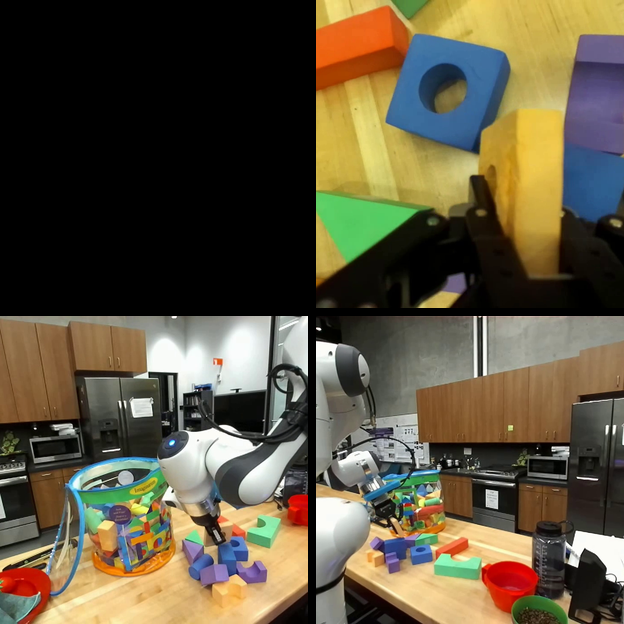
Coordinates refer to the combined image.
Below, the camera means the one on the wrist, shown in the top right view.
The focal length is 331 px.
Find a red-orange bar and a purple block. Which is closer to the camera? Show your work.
Red-orange bar: pixel (330, 54), depth ≈ 28.4 cm
Purple block: pixel (600, 97), depth ≈ 22.5 cm
Compare the depths: 22.5 < 28.4
Answer: purple block
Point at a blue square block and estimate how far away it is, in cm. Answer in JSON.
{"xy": [481, 86], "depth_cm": 24.0}
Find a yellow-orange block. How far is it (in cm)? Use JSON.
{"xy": [539, 189], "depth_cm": 11.2}
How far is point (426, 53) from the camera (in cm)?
25.4
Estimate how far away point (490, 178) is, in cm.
15.4
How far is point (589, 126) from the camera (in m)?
0.215
